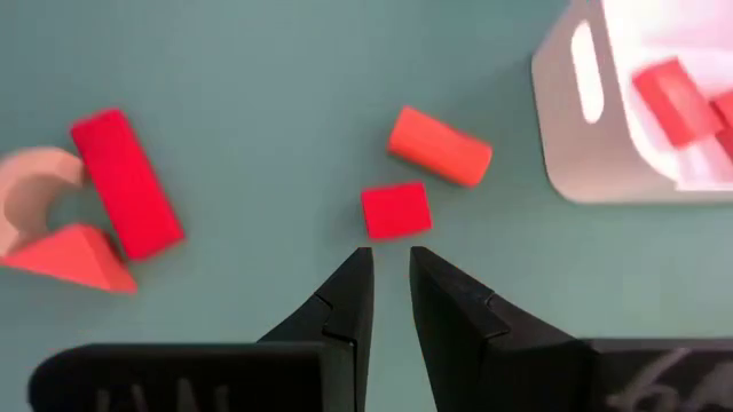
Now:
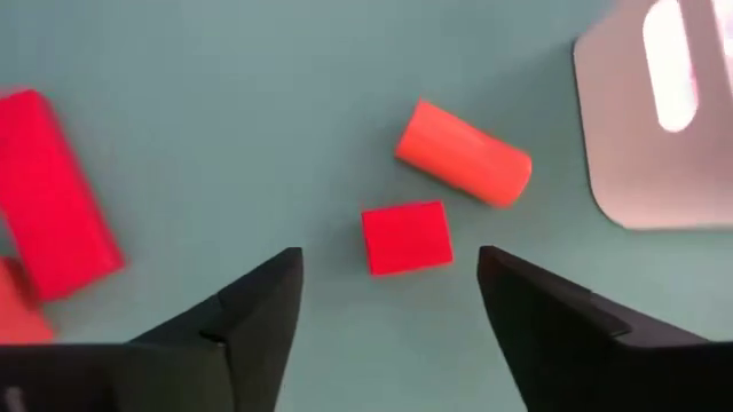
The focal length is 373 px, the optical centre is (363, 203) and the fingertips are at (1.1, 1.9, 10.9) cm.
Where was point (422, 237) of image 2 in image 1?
[407, 211]
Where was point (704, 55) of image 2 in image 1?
[605, 69]
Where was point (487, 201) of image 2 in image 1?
[458, 182]
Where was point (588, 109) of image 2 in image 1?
[542, 109]
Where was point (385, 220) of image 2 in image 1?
[379, 199]
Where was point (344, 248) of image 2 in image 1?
[349, 220]
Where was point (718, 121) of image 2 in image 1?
[615, 114]
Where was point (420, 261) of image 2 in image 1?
[406, 229]
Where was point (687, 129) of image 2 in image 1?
[599, 121]
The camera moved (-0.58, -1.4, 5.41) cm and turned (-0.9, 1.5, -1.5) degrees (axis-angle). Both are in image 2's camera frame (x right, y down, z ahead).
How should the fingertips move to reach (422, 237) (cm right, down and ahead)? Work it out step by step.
Same point in image 1: (407, 211)
Lens distortion: small
Corrected for the turn = (407, 211) rotated by (0.9, -1.5, 1.5) degrees = (397, 206)
Disparity in y = 206 - 237 = -31 px
Pixels from centre = 206 - 203 = 3 px
Depth = (focal length * move down - pixels from centre * move ahead) / disparity = (373 * (-1.4) - 3 * 5.41) / (-31) = (-522.2 - 16.23) / (-31) = -538.43 / (-31) = 17.4 cm
Right of the camera = (x - centre x) * depth / focal length = (422 - 363) * 17.4 / 373 = 2.8 cm
Down from the camera = (y - centre y) * depth / focal length = (237 - 203) * 17.4 / 373 = 1.6 cm
Offset = (right, down, depth) - fingertips = (2.8, 1.6, 17.4) - (1.1, 1.9, 10.9) = (1.7, -0.3, 6.5) cm
Between the fingers? no
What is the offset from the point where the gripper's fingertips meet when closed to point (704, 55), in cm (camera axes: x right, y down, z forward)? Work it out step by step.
Same point in image 1: (605, 69)
Lens distortion: small
Corrected for the turn = (605, 69) rotated by (0.9, -1.5, 1.5) degrees = (596, 71)
Disparity in x = 596 - 704 = -108 px
Pixels from centre = 596 - 363 = 233 px
Depth = (focal length * move right - pixels from centre * move ahead) / disparity = (373 * (-0.58) - 233 * 5.41) / (-108) = (-216.34 - 1260.53) / (-108) = -1476.87 / (-108) = 13.7 cm
Right of the camera: about 12.7 cm
Down from the camera: about -5.5 cm
Offset = (right, down, depth) - fingertips = (12.7, -5.5, 13.7) - (1.1, 1.9, 10.9) = (11.6, -7.4, 2.8) cm
Between the fingers? no
